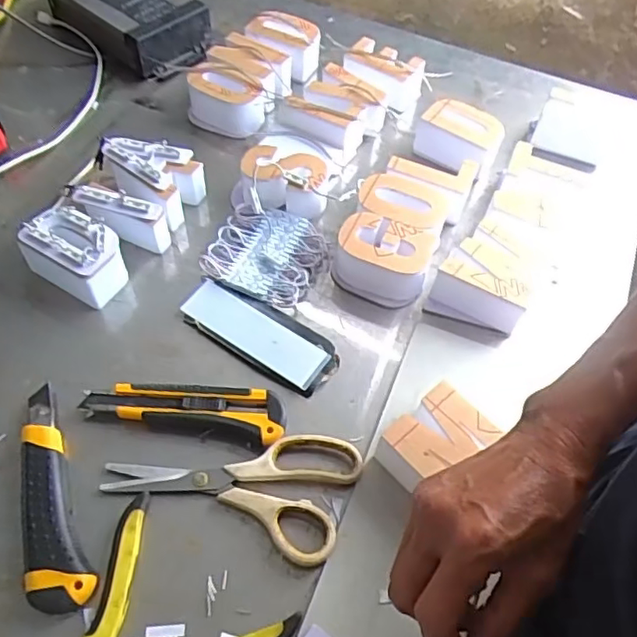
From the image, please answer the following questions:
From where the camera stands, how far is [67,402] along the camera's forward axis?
495 mm

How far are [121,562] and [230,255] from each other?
278mm

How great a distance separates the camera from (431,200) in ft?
1.930

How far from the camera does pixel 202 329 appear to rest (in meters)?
0.533

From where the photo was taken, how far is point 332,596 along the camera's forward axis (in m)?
0.416

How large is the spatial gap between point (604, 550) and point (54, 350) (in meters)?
0.434

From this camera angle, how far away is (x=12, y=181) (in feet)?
2.079

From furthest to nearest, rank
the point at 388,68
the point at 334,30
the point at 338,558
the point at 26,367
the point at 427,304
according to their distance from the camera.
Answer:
the point at 334,30 > the point at 388,68 > the point at 427,304 > the point at 26,367 > the point at 338,558

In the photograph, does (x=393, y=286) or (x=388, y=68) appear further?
(x=388, y=68)

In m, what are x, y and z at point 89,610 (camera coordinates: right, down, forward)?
(-0.153, 0.194, 0.406)

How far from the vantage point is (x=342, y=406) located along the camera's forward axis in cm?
50.7

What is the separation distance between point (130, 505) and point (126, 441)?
57 mm

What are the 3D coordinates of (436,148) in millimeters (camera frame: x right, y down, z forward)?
(127, -184, 658)

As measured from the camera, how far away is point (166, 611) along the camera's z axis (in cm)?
41.1

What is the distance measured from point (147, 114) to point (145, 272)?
0.227 meters

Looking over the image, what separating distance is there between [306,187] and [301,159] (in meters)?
0.041

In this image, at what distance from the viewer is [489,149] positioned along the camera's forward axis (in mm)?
631

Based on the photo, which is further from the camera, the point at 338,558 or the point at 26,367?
the point at 26,367

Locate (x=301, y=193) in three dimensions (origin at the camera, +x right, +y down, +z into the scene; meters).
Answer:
(-0.016, -0.122, 0.593)

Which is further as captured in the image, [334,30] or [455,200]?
[334,30]

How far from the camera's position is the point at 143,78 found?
72.4 cm

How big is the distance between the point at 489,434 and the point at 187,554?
0.768 feet

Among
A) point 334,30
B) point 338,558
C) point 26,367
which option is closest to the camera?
point 338,558
